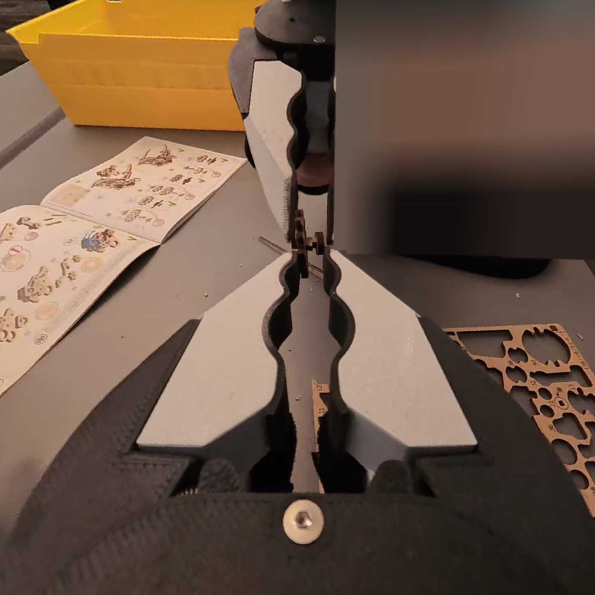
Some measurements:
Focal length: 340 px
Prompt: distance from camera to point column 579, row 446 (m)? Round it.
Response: 0.19 meters

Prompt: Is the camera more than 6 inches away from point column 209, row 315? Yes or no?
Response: No

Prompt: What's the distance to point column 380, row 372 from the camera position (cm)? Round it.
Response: 8 centimeters

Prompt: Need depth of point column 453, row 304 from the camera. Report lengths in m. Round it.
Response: 0.25 meters

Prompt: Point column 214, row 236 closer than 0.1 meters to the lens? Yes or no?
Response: No

